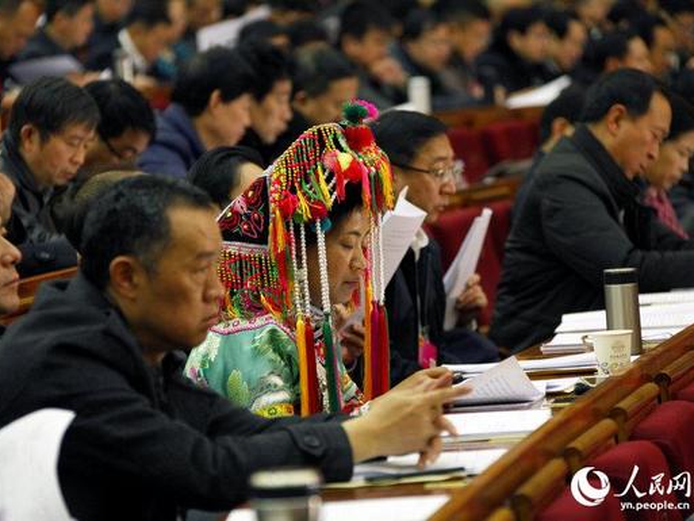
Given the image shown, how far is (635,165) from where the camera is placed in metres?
8.65

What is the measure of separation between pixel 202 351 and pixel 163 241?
1239 millimetres

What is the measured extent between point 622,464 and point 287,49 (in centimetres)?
1039

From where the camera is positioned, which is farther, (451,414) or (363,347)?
(363,347)

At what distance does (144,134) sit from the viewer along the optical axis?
900cm

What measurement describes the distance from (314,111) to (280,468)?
8.06m

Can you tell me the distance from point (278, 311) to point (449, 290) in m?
2.97

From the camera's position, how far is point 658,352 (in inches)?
224

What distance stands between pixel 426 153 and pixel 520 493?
3.80 metres

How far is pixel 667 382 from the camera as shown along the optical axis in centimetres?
553

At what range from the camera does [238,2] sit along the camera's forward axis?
1830 cm

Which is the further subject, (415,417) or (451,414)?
(451,414)

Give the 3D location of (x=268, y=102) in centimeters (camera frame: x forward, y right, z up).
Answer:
(1055, -26, 52)

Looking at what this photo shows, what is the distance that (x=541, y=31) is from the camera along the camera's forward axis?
19279 millimetres

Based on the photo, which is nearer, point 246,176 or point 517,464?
point 517,464

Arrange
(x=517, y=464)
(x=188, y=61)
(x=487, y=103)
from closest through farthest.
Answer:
(x=517, y=464), (x=188, y=61), (x=487, y=103)

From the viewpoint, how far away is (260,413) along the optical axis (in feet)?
16.8

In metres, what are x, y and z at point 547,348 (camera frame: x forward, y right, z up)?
(6.61, 0.41, -0.18)

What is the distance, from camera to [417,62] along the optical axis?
1772 centimetres

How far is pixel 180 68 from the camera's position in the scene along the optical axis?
10.9 meters

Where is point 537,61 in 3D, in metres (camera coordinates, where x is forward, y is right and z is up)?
(19.37, 1.14, 1.19)

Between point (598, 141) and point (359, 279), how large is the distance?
3.11 metres

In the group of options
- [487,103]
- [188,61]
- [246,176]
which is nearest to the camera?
[246,176]
